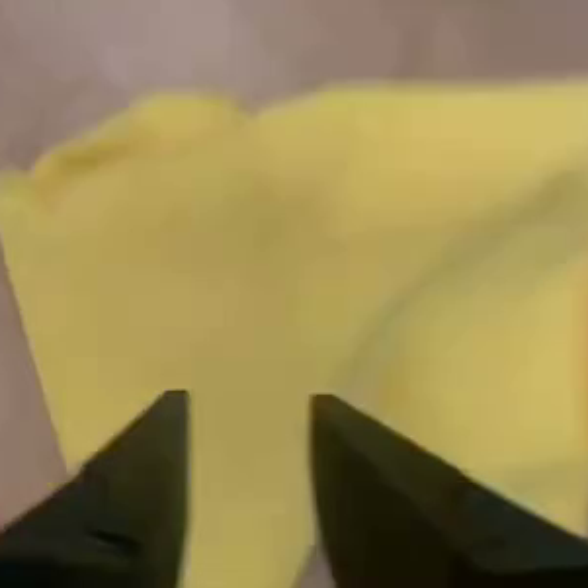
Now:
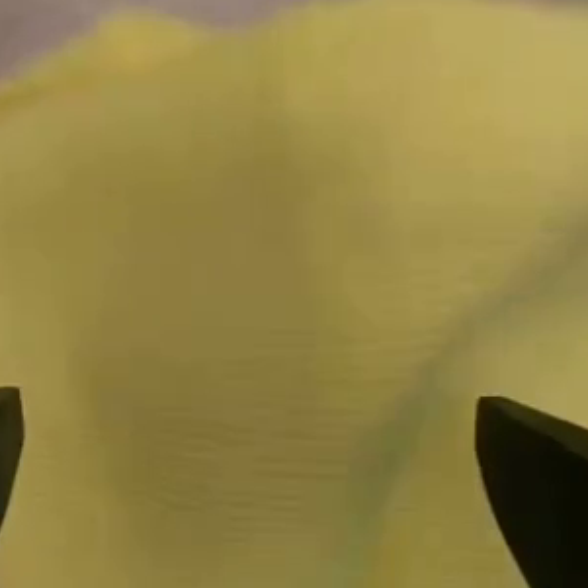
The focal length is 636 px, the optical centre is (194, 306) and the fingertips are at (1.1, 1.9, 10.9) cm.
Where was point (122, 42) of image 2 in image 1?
[152, 121]
